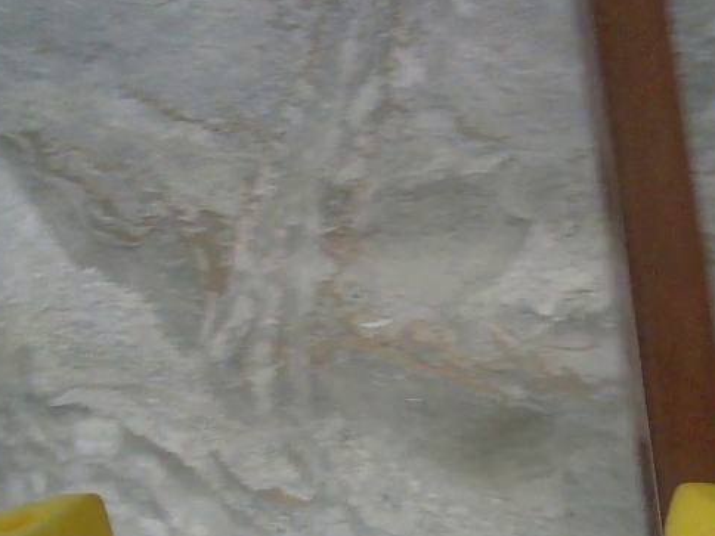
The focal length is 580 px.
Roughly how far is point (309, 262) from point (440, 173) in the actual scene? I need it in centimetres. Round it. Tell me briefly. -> Close to 5 cm.
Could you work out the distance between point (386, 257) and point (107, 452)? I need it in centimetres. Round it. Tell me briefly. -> My estimate is 13 cm.
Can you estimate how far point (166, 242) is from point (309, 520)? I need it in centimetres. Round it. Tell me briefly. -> ~11 cm
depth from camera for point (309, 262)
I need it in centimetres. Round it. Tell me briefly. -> It's roughly 19 cm from the lens.
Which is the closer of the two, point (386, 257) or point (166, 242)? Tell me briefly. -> Point (386, 257), by the look of it.
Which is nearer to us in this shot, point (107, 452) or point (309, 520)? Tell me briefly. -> Point (309, 520).
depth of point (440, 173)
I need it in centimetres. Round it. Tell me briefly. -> 18 cm or so.
